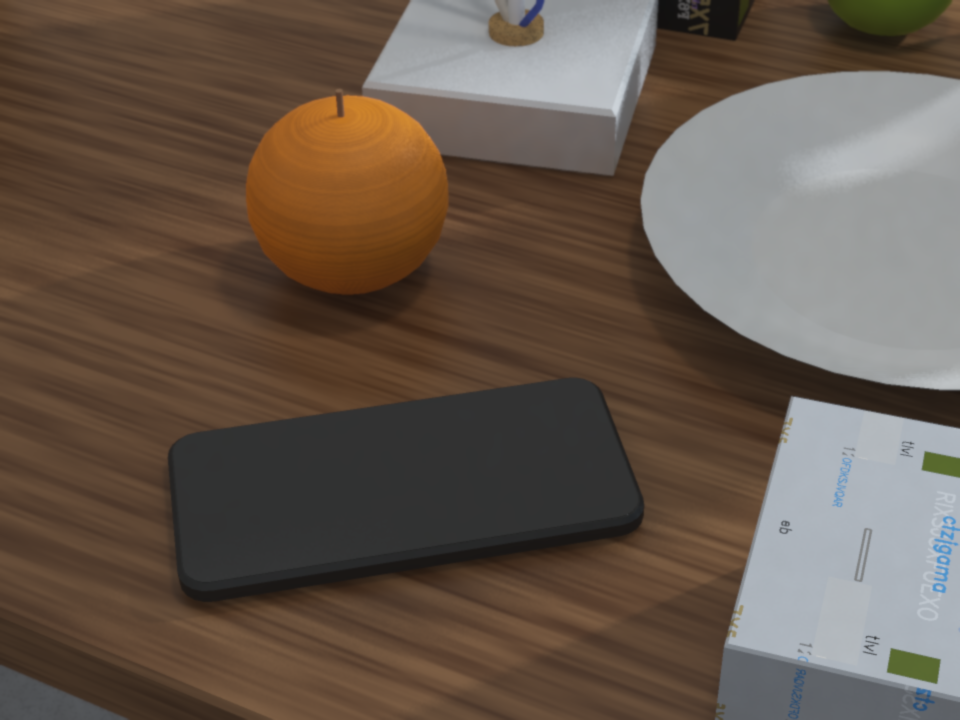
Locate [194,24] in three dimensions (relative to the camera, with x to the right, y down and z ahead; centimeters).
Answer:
(-13.2, -15.5, 76.9)

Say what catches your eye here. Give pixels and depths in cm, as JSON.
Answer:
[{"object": "phone", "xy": [398, 488], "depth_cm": 52.6}]

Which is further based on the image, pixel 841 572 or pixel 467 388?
pixel 467 388

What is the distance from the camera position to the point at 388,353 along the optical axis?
0.589 m

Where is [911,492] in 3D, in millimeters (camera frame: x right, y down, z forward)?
(114, 35, 440)

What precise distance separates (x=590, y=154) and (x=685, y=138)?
3.9 cm

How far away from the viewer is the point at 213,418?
565 millimetres

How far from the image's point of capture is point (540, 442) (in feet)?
1.776

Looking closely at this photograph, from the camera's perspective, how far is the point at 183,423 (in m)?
0.563

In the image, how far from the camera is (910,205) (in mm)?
645

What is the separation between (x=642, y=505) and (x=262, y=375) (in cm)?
14.6

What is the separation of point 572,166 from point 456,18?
90 mm

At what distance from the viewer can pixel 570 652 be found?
0.486 metres

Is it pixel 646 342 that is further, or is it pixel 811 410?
pixel 646 342

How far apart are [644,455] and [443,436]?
66 mm

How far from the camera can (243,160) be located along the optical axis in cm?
68.3

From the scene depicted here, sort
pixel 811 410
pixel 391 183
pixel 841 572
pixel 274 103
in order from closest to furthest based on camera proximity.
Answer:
pixel 841 572, pixel 811 410, pixel 391 183, pixel 274 103

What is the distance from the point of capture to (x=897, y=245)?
625mm
